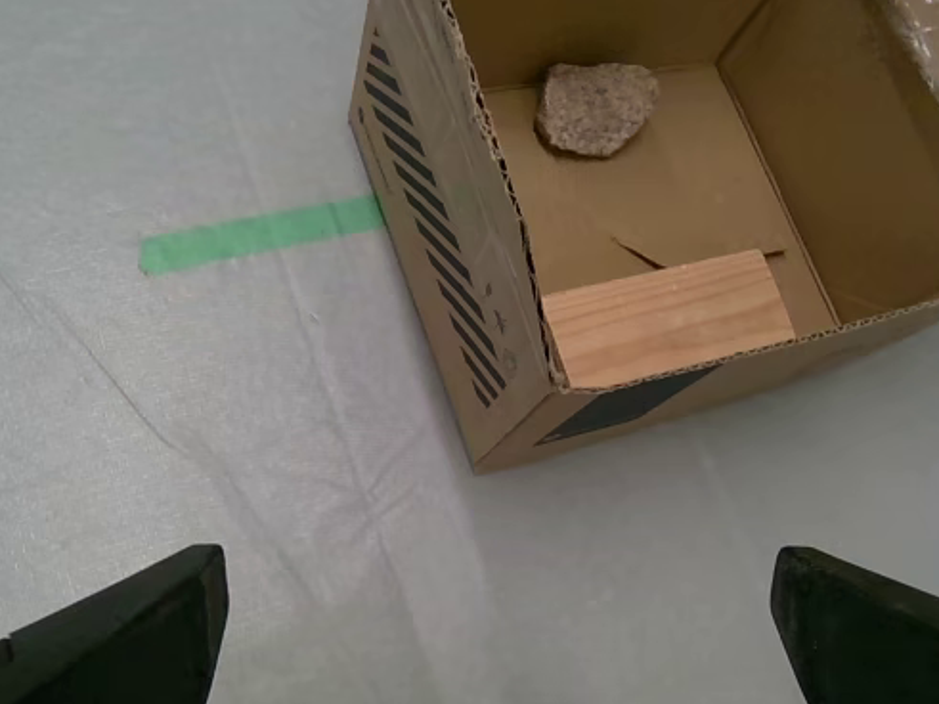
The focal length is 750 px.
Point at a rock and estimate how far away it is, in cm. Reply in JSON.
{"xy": [593, 108], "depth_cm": 37.5}
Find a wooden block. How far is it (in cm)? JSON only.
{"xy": [624, 331], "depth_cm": 32.4}
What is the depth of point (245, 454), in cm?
31.3
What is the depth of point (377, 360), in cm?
33.7
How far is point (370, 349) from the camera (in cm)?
33.7
